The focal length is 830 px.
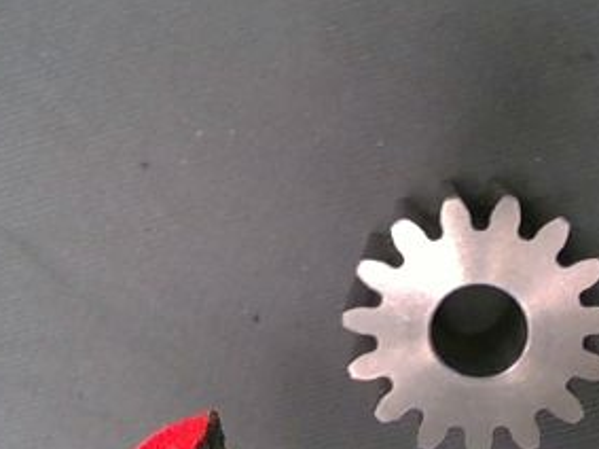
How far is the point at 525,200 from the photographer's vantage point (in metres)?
0.14

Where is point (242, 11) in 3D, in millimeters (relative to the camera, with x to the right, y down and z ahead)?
(-10, -37, 145)

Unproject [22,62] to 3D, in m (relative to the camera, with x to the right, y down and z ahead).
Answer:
(-0.049, -0.029, 0.152)

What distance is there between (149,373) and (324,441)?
0.118 ft

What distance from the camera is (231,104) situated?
148 millimetres

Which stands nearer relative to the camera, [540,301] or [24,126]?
[540,301]

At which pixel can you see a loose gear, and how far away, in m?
(481, 333), 0.144 m

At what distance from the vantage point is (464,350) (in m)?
0.14

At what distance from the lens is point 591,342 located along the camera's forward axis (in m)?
0.14

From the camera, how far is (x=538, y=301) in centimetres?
13.3

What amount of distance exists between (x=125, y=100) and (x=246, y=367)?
0.175 feet

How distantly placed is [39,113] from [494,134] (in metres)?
0.08

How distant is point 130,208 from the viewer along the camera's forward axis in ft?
0.50

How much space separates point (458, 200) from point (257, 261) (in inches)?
1.53

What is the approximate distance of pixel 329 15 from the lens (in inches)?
5.63

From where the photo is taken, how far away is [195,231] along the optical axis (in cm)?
15.2
